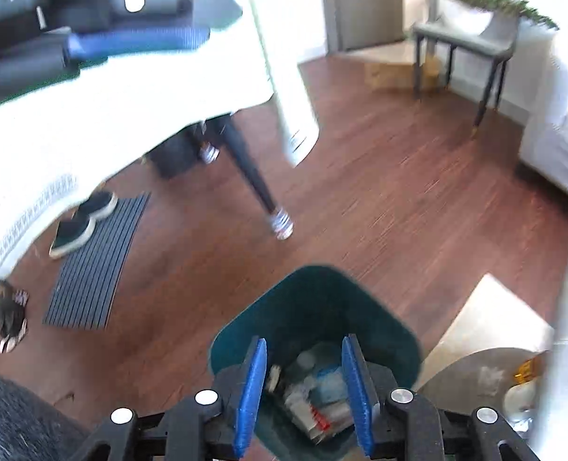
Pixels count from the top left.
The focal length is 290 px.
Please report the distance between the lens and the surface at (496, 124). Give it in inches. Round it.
Estimated at 42 in.
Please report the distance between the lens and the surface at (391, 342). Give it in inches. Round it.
Estimated at 14 in.
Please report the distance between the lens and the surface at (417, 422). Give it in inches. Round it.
Estimated at 2 in.
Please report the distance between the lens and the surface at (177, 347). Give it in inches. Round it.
Estimated at 25 in.
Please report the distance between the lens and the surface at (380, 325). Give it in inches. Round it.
Estimated at 15 in.
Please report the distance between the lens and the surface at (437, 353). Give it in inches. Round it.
Estimated at 21 in.
